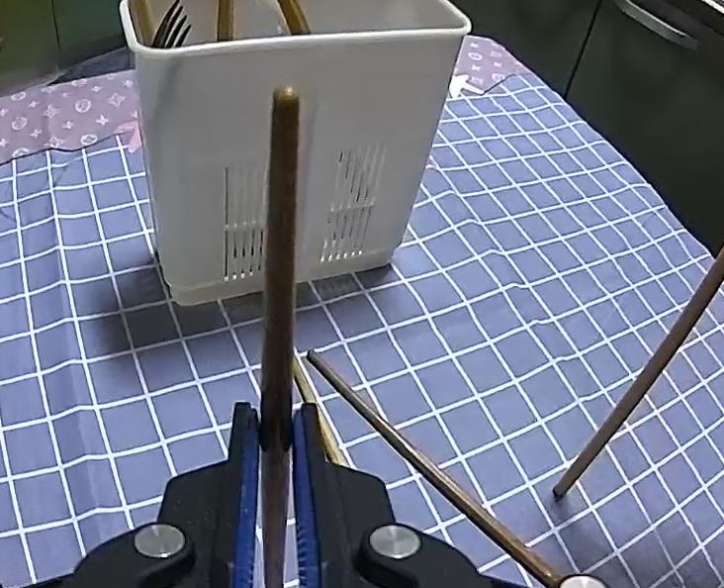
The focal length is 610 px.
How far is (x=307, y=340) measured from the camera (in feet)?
1.06

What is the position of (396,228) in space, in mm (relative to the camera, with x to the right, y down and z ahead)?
(19, -36, 337)

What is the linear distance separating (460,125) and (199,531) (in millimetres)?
441

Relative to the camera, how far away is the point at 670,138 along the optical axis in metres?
0.82

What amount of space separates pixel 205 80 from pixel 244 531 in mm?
176

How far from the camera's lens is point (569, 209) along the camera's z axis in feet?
1.42

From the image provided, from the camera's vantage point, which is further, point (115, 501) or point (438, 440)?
point (438, 440)

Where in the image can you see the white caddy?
(308,122)

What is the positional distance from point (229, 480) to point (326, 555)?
0.074ft

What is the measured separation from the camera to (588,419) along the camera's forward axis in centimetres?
32.0

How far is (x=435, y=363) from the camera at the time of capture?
328mm

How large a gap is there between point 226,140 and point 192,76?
3.7 centimetres

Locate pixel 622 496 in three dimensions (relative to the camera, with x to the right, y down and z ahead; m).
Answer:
(0.142, 0.107, 0.293)

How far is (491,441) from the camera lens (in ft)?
0.99

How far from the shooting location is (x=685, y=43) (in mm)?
717

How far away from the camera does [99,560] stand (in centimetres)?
7.2

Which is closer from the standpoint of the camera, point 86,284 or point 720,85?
point 86,284

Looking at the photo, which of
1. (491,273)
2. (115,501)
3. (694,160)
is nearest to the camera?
(115,501)

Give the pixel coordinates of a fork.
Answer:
[171,23]

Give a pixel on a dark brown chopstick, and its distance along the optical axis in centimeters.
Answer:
(280, 260), 11.0 centimeters
